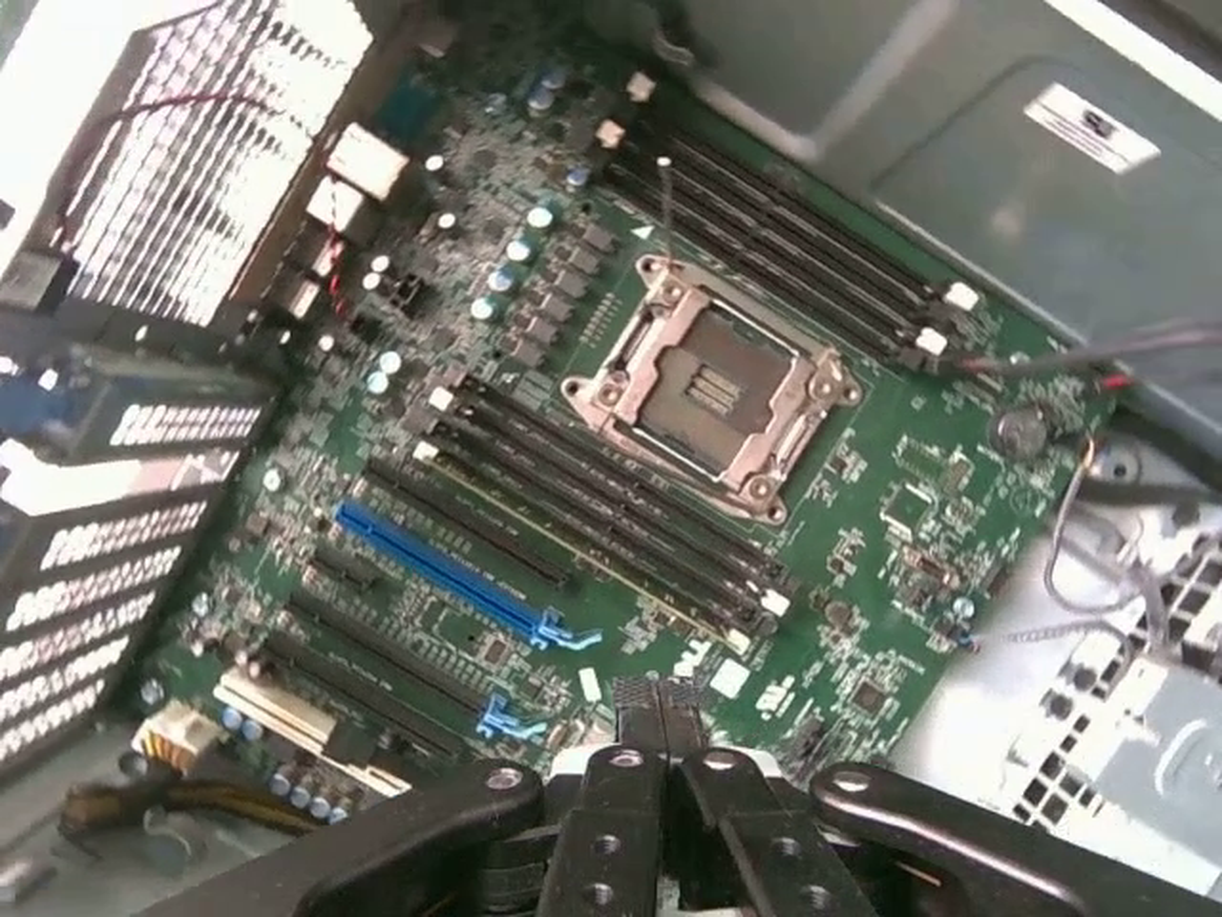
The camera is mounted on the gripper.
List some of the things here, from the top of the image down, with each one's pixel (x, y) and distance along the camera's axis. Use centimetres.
1. metal computer case: [1066, 153], 20.2 cm
2. green computer motherboard: [428, 547], 30.0 cm

